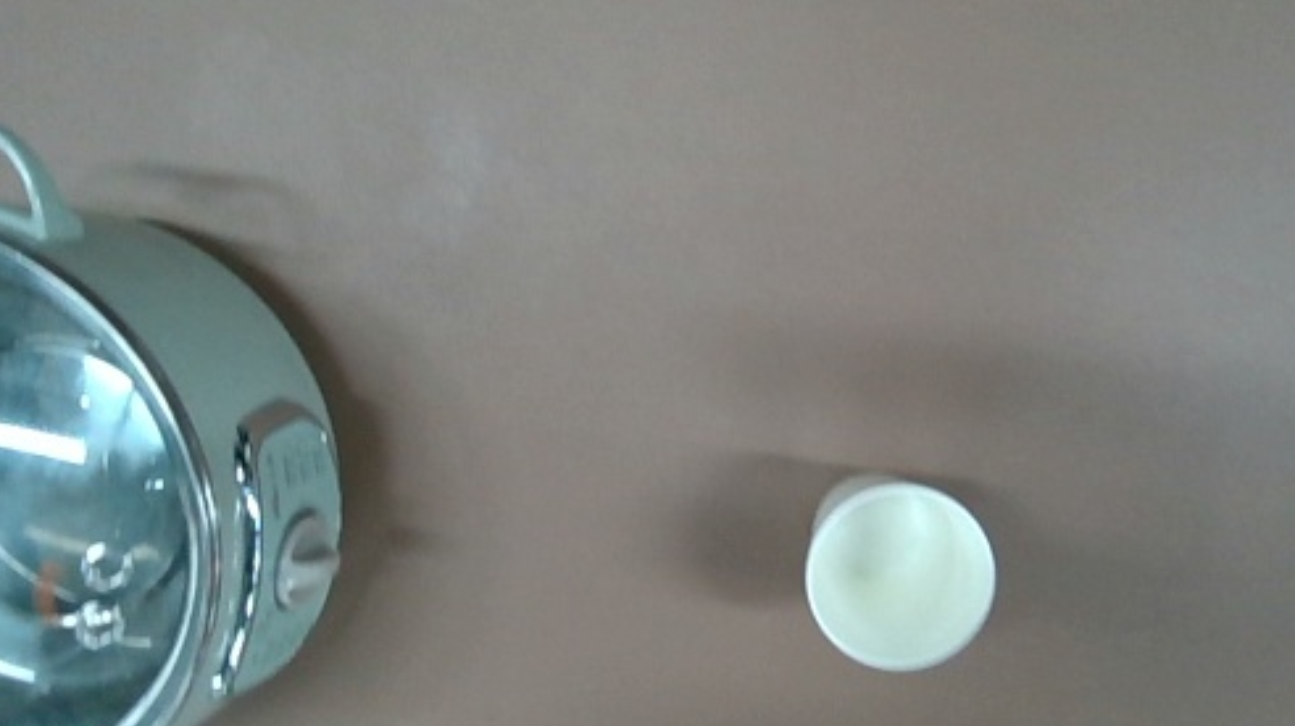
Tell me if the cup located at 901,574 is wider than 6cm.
yes
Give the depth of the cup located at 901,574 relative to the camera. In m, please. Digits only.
0.435
